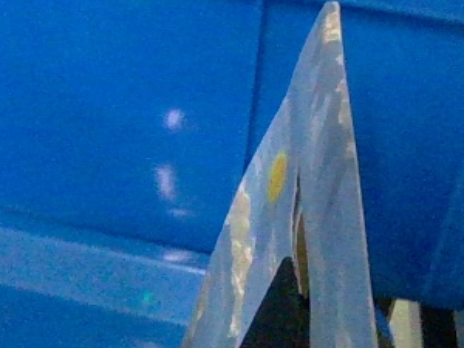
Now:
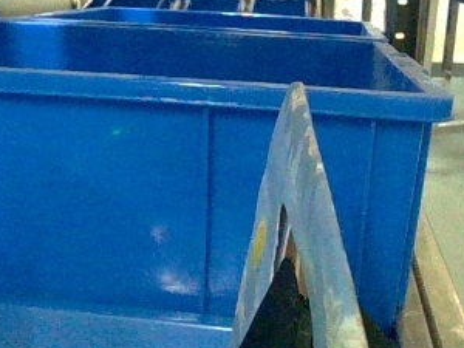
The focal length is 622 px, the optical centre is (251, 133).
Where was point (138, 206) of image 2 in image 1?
[149, 117]
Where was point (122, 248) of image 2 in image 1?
[127, 167]
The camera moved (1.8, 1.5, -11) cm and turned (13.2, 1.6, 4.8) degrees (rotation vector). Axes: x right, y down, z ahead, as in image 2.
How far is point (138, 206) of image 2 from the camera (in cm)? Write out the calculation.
In image 1: (149, 117)
Lens distortion: small
With the camera's turn undone = (149, 117) rotated by (-13.2, -1.6, -4.8) degrees = (134, 272)
Shift in y = 272 − 206 = 66 px
Pixels from centre = 272 − 133 = 139 px
Depth = (focal length × move down − pixels from centre × move ahead) ÷ shift = (622 × 1.5 − 139 × (-11)) ÷ 66 = (933 − (-1529)) ÷ 66 = 2462 ÷ 66 = 37.3 cm
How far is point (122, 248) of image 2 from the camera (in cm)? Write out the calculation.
In image 1: (127, 167)
Lens distortion: small
With the camera's turn undone = (127, 167) rotated by (-13.2, -1.6, -4.8) degrees = (113, 328)
Shift in y = 328 − 248 = 80 px
Pixels from centre = 328 − 133 = 195 px
Depth = (focal length × move down − pixels from centre × move ahead) ÷ shift = (622 × 1.5 − 195 × (-11)) ÷ 80 = (933 − (-2145)) ÷ 80 = 3078 ÷ 80 = 38.5 cm
